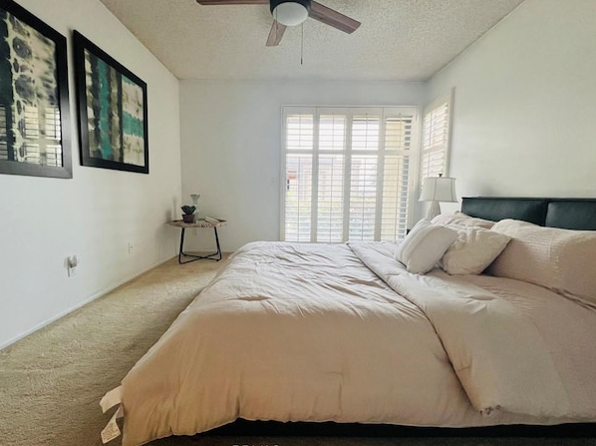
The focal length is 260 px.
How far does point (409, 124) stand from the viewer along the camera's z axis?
3.88m

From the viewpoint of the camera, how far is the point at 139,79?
9.49 ft

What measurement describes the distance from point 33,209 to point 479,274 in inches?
113

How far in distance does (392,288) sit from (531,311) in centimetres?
53

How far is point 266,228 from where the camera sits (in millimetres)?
4065

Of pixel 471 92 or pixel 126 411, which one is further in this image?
pixel 471 92

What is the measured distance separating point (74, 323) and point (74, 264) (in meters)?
0.47

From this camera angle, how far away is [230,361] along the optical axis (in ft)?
3.01

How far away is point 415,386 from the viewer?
36.1 inches

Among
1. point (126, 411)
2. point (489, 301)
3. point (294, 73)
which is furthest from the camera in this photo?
point (294, 73)

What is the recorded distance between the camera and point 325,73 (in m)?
3.56

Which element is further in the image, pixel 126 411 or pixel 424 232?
pixel 424 232

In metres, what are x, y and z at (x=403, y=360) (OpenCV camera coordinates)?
(0.37, 0.49, 0.92)

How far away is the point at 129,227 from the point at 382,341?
287 centimetres

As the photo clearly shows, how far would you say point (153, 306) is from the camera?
87.1 inches

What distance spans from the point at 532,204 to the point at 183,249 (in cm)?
414

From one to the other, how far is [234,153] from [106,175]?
184 centimetres

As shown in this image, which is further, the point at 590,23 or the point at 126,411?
the point at 590,23

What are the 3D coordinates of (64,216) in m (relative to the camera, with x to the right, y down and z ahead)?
(-1.81, -0.05, 2.01)

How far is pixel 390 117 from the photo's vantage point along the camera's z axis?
3.86m

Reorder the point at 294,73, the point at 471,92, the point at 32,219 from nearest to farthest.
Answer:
the point at 32,219, the point at 471,92, the point at 294,73

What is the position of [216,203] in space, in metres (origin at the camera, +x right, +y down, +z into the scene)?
(-1.27, -0.31, 4.06)

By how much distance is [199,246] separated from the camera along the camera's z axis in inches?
162
